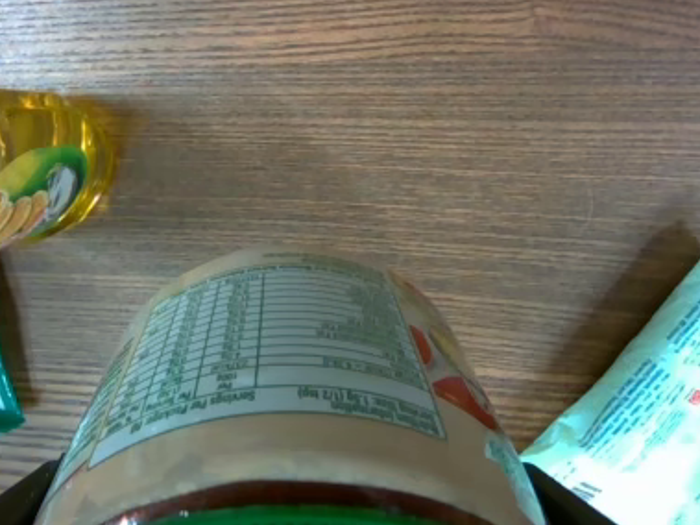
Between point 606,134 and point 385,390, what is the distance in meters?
0.177

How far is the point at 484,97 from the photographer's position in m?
0.217

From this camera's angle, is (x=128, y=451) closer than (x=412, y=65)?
Yes

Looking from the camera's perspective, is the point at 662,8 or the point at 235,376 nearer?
the point at 235,376

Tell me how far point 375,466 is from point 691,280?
0.607 feet

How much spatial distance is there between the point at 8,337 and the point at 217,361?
22.8 cm

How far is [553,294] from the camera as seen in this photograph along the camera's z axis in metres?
0.232

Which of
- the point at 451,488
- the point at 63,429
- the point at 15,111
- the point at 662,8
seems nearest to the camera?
the point at 451,488

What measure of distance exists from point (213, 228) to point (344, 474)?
18.7 centimetres

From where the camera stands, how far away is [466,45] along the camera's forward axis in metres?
0.213

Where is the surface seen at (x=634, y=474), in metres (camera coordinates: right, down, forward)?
(0.100, 0.075, 0.219)

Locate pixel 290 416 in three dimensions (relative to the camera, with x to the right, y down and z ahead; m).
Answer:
(-0.007, 0.017, 0.065)

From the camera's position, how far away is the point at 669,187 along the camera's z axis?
0.722 ft

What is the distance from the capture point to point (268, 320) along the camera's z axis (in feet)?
0.270

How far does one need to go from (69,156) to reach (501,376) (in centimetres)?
18.1

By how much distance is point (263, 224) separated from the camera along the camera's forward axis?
0.768 ft

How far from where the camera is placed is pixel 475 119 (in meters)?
0.219

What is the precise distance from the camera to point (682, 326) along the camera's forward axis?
8.15 inches

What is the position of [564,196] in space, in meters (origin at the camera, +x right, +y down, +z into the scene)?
(0.076, -0.023, 0.223)

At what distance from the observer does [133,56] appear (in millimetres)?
222

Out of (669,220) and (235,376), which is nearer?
(235,376)

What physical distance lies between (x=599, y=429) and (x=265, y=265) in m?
0.167

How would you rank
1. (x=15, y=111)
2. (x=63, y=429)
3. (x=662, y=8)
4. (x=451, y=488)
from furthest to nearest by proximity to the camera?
(x=63, y=429)
(x=662, y=8)
(x=15, y=111)
(x=451, y=488)
